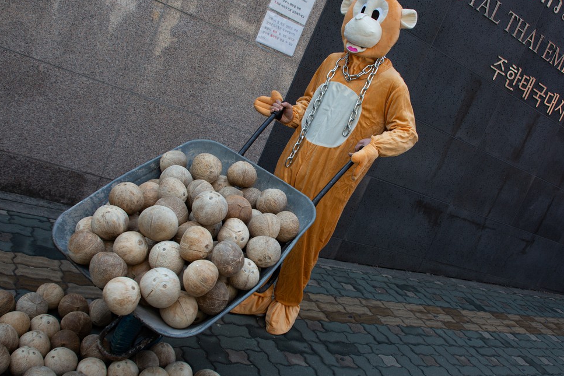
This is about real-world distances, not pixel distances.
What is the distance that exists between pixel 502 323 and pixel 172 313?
5160mm

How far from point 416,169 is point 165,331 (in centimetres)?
465

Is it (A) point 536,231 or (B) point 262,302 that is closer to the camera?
(B) point 262,302

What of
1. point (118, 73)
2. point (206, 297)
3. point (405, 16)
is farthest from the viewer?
point (118, 73)

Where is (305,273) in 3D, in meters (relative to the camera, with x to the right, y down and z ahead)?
(0.19, 0.66, 3.87)

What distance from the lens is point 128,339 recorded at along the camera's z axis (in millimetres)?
2578

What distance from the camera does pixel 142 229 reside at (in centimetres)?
242

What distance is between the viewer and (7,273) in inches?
130

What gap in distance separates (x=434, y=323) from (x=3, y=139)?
4.51 m

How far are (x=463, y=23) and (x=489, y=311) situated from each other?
11.9ft

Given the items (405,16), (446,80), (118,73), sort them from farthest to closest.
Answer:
(446,80), (118,73), (405,16)

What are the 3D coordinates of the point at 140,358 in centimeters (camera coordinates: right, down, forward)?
(-76, 92, 269)

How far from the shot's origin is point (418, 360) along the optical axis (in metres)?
4.31

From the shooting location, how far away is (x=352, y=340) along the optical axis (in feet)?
13.7

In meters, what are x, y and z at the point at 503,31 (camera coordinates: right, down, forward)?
(2.77, -1.97, 6.15)

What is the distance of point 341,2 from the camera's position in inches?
200

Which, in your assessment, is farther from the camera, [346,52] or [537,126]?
[537,126]

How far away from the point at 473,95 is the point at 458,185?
3.96ft

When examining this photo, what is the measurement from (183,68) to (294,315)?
2.49 meters

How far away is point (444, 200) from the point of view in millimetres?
6627

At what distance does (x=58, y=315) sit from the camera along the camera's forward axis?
119 inches

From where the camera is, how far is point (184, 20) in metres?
4.55
